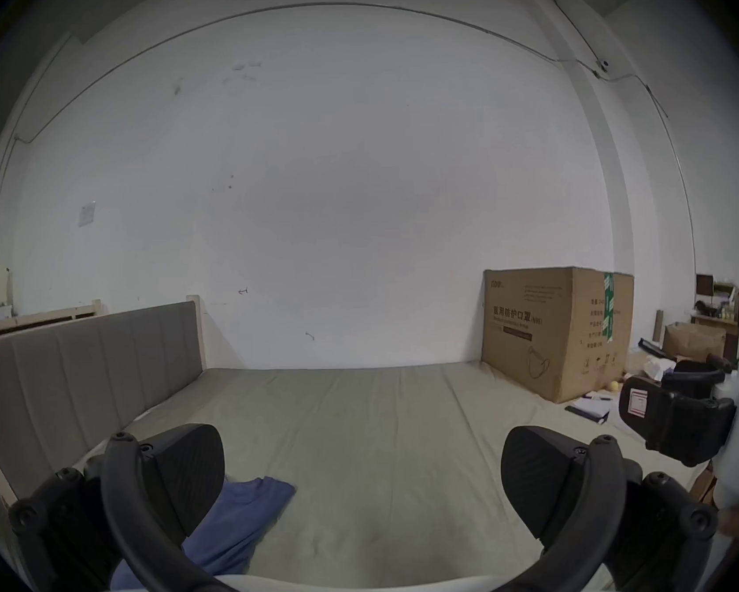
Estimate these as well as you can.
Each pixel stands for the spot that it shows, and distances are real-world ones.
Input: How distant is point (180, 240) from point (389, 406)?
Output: about 1.284 m
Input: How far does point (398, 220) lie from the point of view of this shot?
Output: about 1.190 m
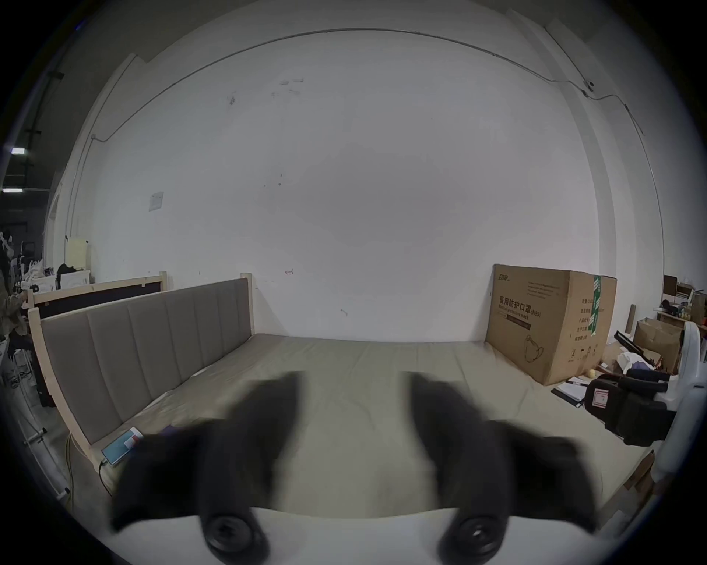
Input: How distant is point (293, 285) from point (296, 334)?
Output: about 0.302 m
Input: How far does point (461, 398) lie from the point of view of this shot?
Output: about 0.601 m
